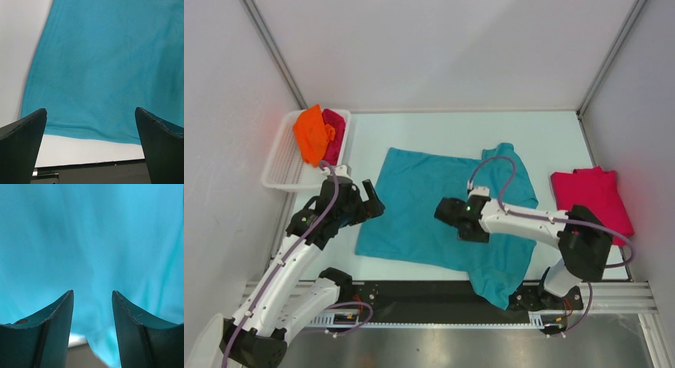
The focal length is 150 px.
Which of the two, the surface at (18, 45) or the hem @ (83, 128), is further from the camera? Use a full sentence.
Of the two, the surface at (18, 45) and the hem @ (83, 128), the farther is the hem @ (83, 128).
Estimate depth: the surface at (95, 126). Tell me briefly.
The scene depth at the surface at (95, 126) is 32.7 centimetres.
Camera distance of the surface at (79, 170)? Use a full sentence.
The estimated depth of the surface at (79, 170) from the camera is 33.2 centimetres.
